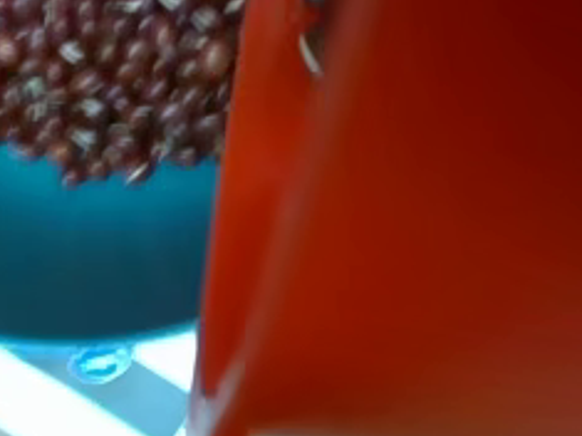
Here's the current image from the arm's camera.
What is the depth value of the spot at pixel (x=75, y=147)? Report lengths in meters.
about 0.178 meters
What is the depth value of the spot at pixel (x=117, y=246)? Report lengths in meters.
about 0.159 meters
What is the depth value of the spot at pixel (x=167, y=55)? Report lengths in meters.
about 0.171 meters
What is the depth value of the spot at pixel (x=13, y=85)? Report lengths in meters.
about 0.176 meters
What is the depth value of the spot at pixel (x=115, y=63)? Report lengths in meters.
about 0.171 meters
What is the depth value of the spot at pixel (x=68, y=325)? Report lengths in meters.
about 0.132 meters
